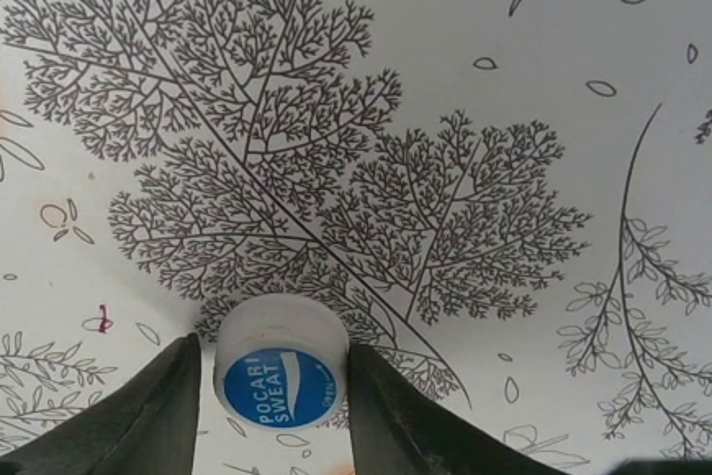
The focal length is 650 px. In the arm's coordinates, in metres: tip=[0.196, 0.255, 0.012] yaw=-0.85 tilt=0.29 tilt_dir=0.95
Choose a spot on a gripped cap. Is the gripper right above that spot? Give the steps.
Gripped cap: at (280, 377)
Spot straight below the gripper: (272, 353)
Offset right in the image ≈ 0.003 m
Offset up in the image ≈ 0.004 m
Image right, in the arm's axes = (cos(yaw), sin(yaw)) = (cos(-0.85), sin(-0.85)) = (0.660, -0.751)
Image up, in the arm's axes = (-sin(yaw), cos(yaw)) = (0.751, 0.660)
Move = offset right × image right + offset up × image up = 0.003 × (0.660, -0.751) + 0.004 × (0.751, 0.660) = (0.005, 0.000) m
Target = tip + move = (0.196, 0.255) + (0.005, 0.000) = (0.201, 0.255) m
Length of the move = √(0.005² + 0.000²) = 0.005 m
Lined up (within 0.02 m)? 0.005 < 0.02, so yes
